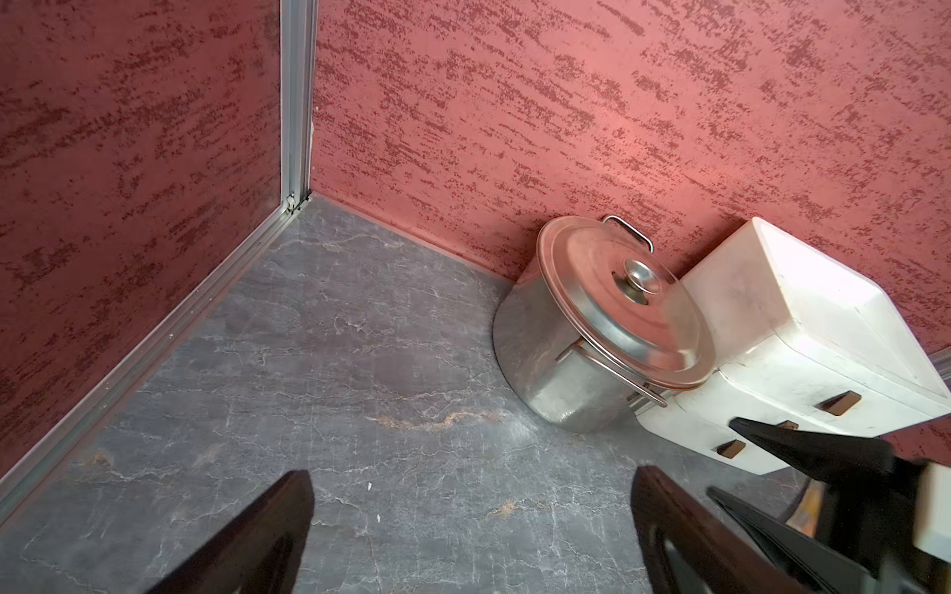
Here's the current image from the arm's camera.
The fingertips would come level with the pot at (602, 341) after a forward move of 9.5 inches.
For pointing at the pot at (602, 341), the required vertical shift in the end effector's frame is down.
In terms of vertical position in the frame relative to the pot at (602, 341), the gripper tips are further down.
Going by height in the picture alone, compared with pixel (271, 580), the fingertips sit higher.
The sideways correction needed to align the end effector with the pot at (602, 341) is 5.6 inches right.
